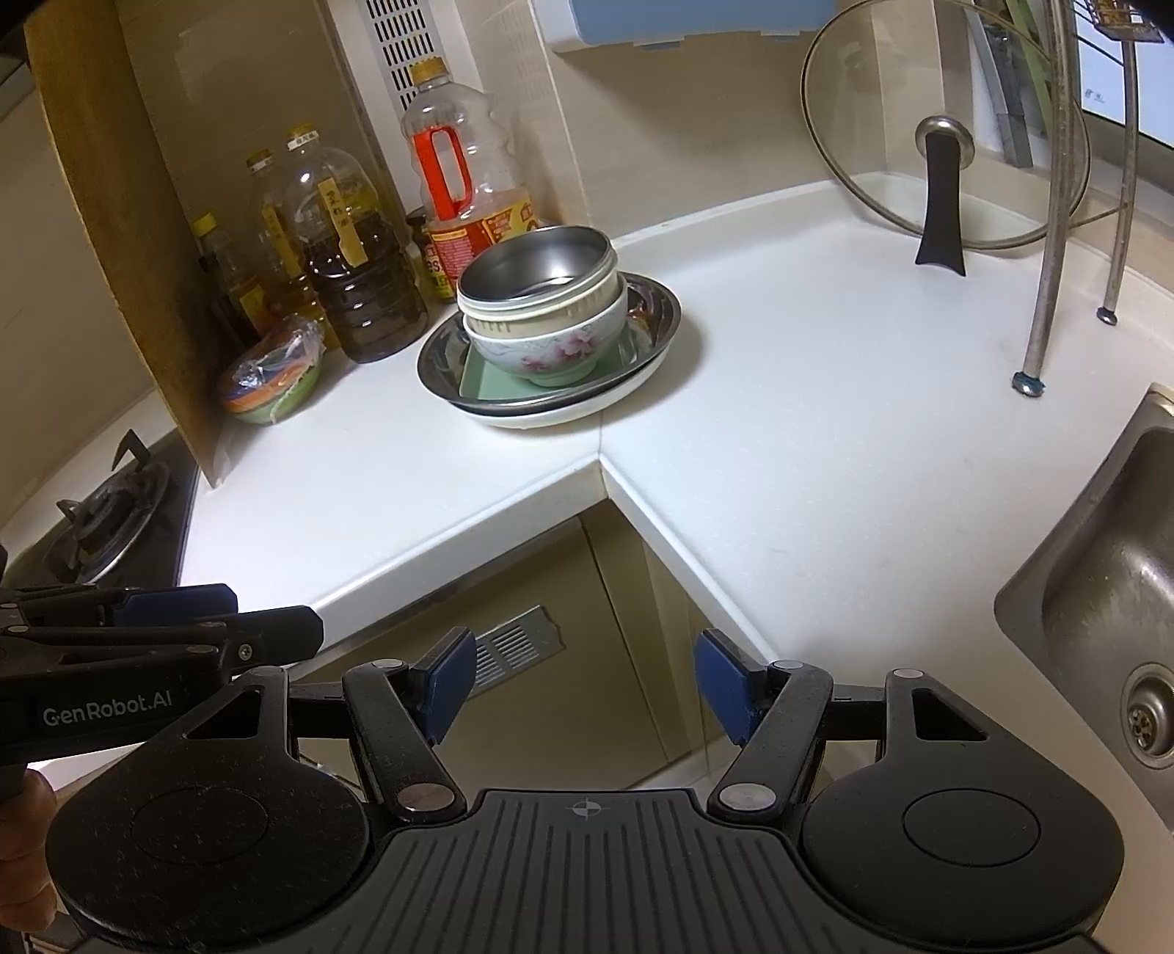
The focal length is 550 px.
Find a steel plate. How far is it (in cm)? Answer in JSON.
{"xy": [657, 312], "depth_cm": 41.9}
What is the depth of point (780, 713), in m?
0.076
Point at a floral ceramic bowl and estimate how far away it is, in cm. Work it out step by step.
Position in the image: (555, 351)
Edge pixels: (486, 360), (625, 325)
Size in the image = sqrt((625 - 486)^2 + (360 - 325)^2) = 143 px
Real size: about 10.2 cm
Depth = focal length * real size / size in the image = 550 * 10.2 / 143 = 39.2 cm
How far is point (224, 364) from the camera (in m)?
0.626
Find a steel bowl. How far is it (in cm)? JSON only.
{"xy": [540, 268], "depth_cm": 40.3}
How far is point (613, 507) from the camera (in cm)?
44.0
